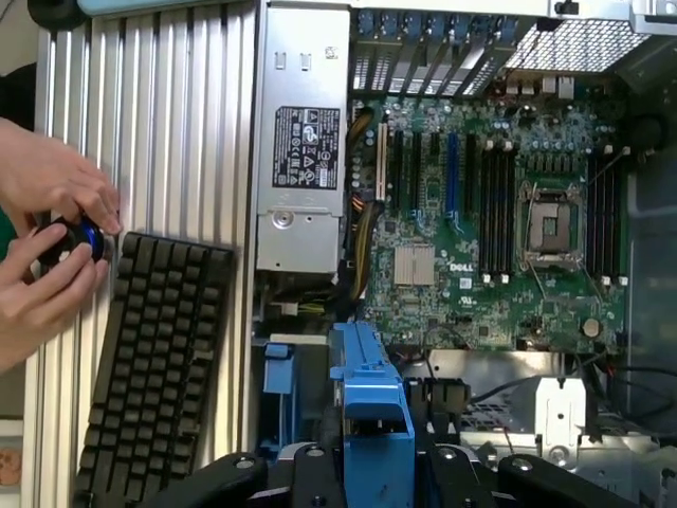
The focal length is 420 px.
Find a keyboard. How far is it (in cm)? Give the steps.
Pixel: (153, 370)
Edge pixels: (99, 366), (207, 387)
Span in pixels = √((207 - 99)² + (387 - 366)²) = 110 px
Physical span ≈ 12.2 cm
Depth = focal length · physical span / span in pixels = 420 · 12.2 / 110 = 46.6 cm
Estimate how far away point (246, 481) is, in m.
0.09
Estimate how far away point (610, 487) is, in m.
0.39
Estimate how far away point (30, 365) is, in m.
0.50
